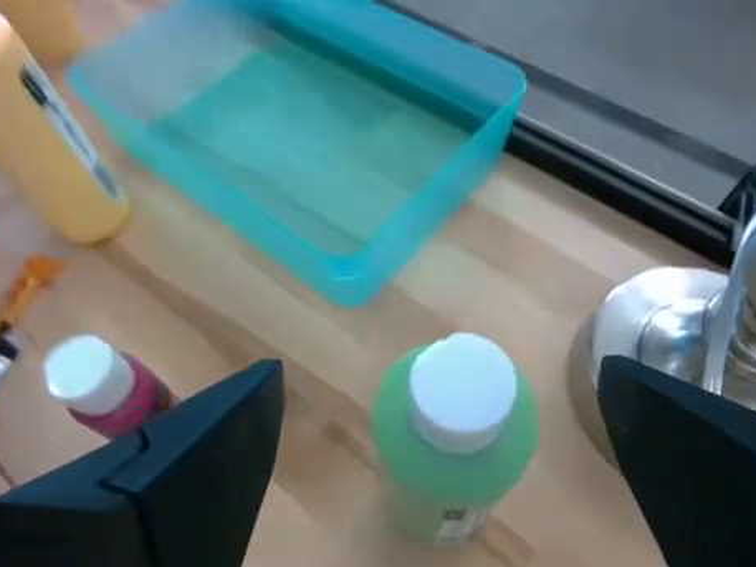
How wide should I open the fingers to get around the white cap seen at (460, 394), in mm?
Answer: 26 mm
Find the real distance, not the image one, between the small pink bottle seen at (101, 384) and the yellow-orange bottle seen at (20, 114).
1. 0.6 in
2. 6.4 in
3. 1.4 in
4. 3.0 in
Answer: 2. 6.4 in
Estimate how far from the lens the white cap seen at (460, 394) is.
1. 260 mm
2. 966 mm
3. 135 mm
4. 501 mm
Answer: 3. 135 mm
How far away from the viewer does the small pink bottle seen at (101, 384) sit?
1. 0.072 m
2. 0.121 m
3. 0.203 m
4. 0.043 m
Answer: 3. 0.203 m
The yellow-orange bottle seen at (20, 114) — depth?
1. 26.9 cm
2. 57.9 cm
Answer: 1. 26.9 cm
